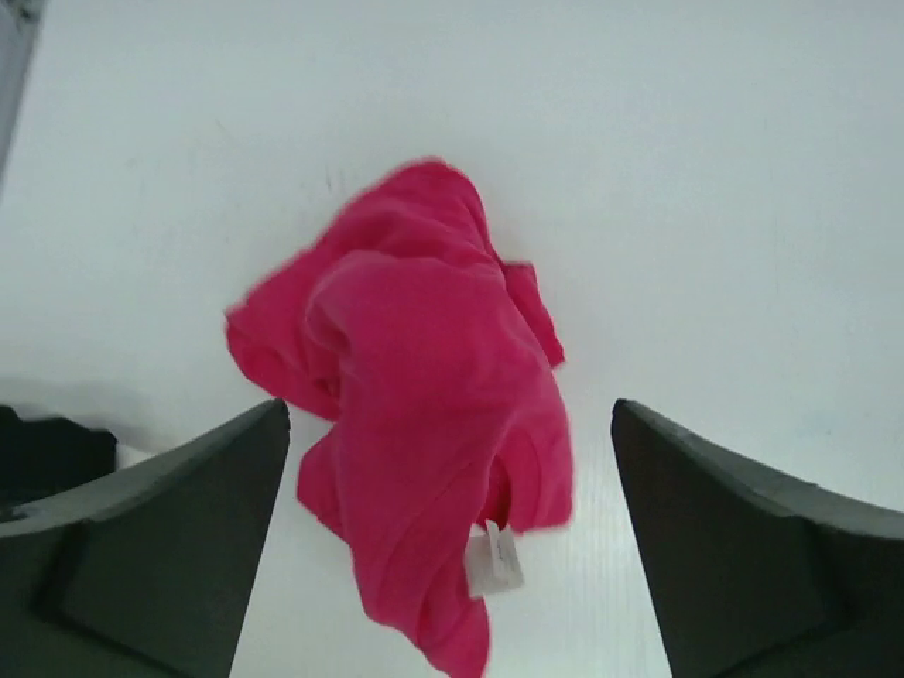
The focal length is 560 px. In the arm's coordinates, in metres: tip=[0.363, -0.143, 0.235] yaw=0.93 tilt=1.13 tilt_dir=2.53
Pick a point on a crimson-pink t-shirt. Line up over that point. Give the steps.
Crimson-pink t-shirt: pixel (424, 410)
Where the gripper would land: (475, 455)
Gap right in the picture ~ -0.017 m
Gap up in the picture ~ 0.011 m
Picture right, in the arm's axes = (cos(yaw), sin(yaw)) = (cos(0.93), sin(0.93)) = (0.598, 0.802)
Picture up, in the arm's axes = (-sin(yaw), cos(yaw)) = (-0.802, 0.598)
Move = gap right * picture right + gap up * picture up = -0.017 * (0.598, 0.802) + 0.011 * (-0.802, 0.598) = (-0.019, -0.007) m
Target = tip + move = (0.363, -0.143) + (-0.019, -0.007) = (0.344, -0.150) m
Length of the move = sqrt((-0.019)**2 + (-0.007)**2) = 0.02025 m
Lined up already (within 0.02 m)? 0.02025 >= 0.02, so no
